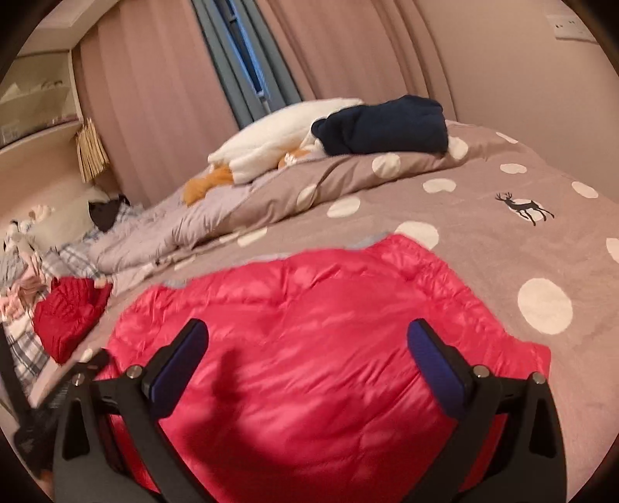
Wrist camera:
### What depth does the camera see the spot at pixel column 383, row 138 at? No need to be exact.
451mm.

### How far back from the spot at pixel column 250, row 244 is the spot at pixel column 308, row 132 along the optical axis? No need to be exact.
154mm.

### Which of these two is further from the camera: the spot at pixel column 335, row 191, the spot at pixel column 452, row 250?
The spot at pixel column 335, row 191.

